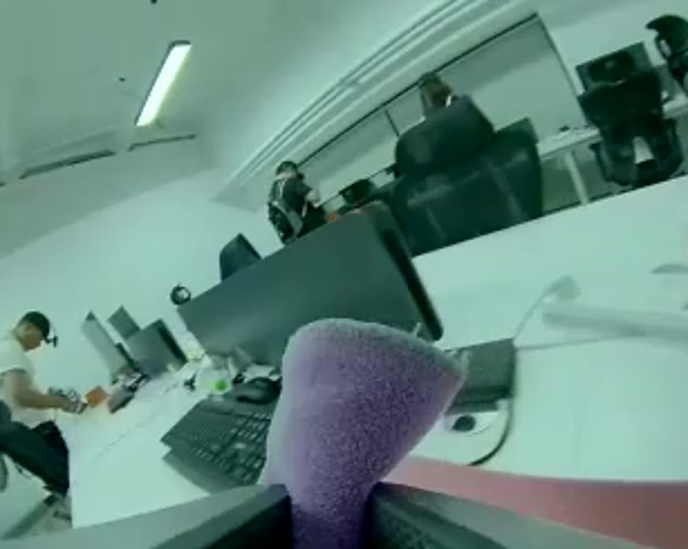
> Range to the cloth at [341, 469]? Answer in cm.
Approximately 8.5 centimetres.
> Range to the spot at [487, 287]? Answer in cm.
Approximately 64.3 centimetres.
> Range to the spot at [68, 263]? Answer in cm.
Approximately 320.9 centimetres.
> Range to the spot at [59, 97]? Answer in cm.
Approximately 259.9 centimetres.
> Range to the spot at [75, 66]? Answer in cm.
Approximately 238.8 centimetres.
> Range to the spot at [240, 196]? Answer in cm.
Approximately 486.3 centimetres.
